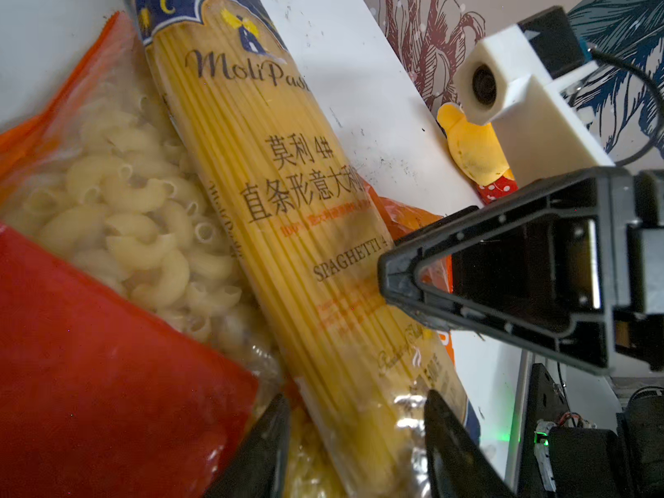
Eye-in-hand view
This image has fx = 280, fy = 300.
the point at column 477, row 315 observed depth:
97 millimetres
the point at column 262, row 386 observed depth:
114 millimetres
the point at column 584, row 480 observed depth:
229 millimetres
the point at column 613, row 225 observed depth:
84 millimetres
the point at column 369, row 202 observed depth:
141 millimetres
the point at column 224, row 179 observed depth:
112 millimetres
